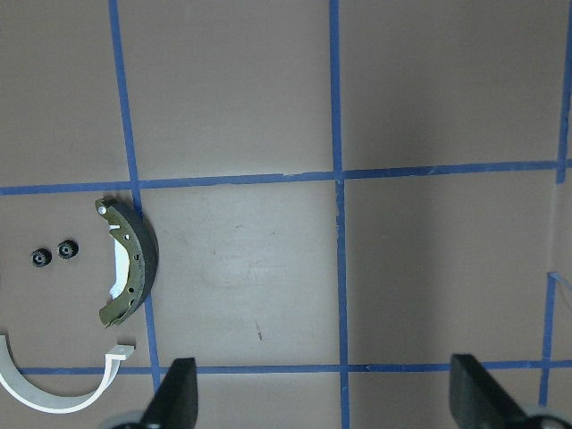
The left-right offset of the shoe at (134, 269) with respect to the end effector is 20 cm left.
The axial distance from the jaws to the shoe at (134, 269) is 32 cm.
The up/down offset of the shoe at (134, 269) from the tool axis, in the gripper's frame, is 4 cm down.
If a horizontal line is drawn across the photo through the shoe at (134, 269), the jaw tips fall below it.
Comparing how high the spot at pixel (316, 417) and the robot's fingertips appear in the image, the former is lower.
